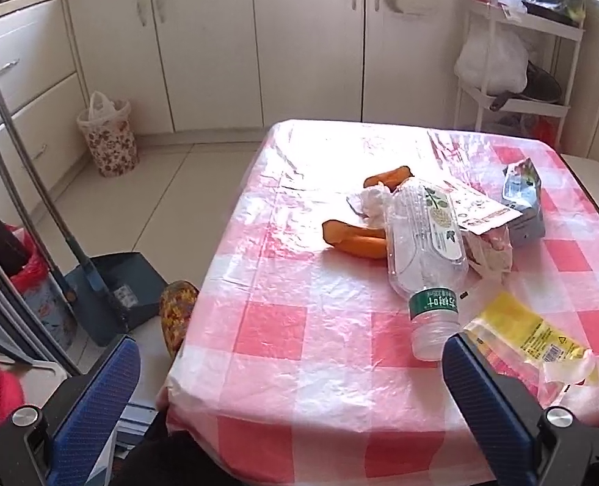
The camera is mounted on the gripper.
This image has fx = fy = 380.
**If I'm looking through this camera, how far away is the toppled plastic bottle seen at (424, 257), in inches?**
11.4

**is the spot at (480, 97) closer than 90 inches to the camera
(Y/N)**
Y

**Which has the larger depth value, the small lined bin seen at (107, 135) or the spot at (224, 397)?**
small lined bin seen at (107, 135)

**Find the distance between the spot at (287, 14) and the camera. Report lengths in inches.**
43.4

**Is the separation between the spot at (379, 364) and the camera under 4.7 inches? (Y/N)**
N

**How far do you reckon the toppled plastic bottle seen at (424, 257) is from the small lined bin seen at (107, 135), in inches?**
51.7

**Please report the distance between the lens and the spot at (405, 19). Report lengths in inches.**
41.4

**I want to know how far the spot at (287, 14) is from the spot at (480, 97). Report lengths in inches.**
27.1

